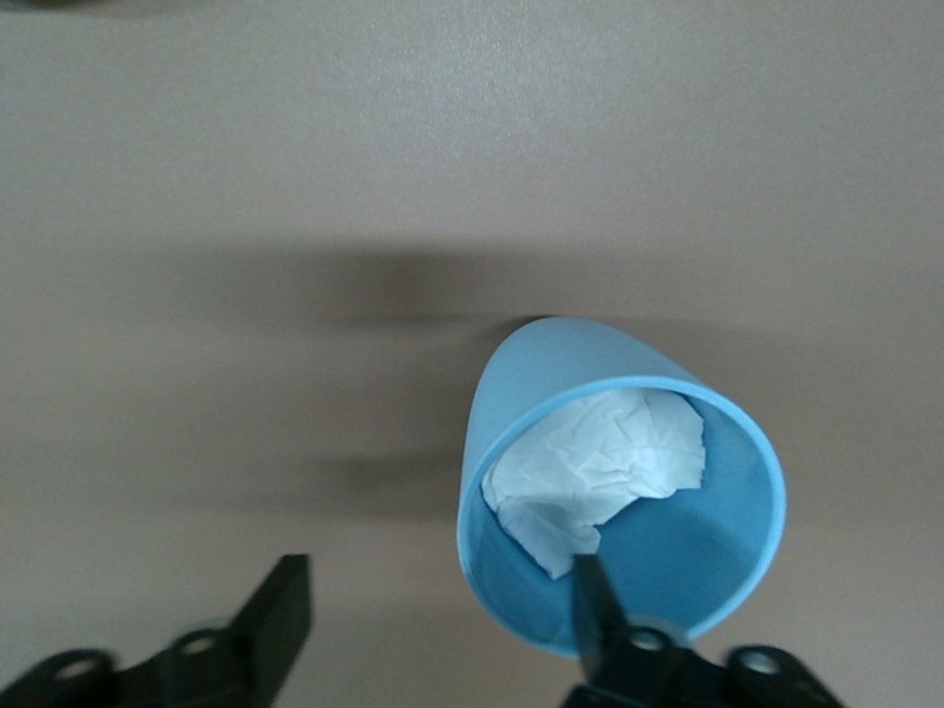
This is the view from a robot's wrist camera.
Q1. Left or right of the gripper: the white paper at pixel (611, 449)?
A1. right

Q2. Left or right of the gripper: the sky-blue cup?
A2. right

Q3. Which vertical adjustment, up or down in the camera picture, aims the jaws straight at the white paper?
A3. up

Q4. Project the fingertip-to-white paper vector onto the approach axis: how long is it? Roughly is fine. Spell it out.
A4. two centimetres

